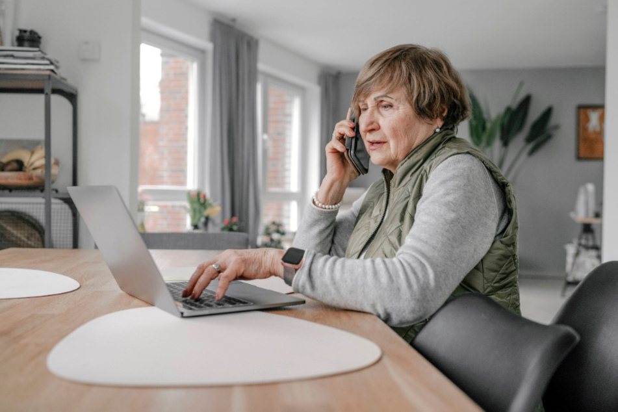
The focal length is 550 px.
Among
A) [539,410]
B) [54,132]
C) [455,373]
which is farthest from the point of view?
[54,132]

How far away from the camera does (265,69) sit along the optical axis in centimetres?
608

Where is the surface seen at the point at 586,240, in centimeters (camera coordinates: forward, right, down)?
(622, 313, 39)

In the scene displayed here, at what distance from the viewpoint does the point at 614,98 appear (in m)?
3.30

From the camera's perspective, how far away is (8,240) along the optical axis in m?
2.70

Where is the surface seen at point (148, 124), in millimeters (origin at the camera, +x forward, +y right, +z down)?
(4832, -1408, -715)

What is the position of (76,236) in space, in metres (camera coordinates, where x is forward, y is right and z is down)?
(2.83, -1.20, 0.16)

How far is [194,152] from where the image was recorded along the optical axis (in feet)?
17.1

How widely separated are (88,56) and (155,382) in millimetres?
2612

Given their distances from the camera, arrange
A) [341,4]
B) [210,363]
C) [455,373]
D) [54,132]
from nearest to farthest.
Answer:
[210,363] < [455,373] < [54,132] < [341,4]

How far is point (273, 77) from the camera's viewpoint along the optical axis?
6.41 m

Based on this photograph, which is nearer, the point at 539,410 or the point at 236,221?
the point at 539,410

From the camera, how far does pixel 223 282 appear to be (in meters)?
0.93

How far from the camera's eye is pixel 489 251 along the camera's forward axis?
1.04 meters

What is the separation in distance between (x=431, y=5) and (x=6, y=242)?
3.70 meters

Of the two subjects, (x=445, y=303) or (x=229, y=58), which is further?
(x=229, y=58)

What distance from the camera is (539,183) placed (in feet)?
23.4

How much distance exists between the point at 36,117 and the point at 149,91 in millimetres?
2104

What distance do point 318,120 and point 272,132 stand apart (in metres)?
0.77

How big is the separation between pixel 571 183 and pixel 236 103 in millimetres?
4513

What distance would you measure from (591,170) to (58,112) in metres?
6.51

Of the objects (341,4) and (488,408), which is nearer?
(488,408)

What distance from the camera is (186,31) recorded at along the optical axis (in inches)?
186
